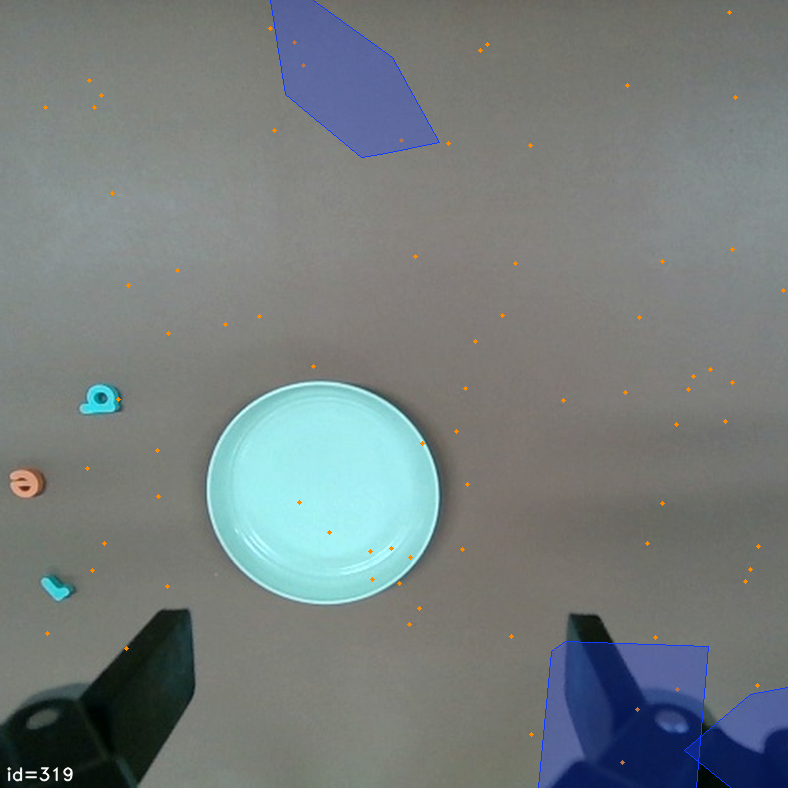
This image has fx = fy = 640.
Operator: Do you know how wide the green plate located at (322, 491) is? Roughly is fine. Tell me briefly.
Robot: Close to 20 cm.
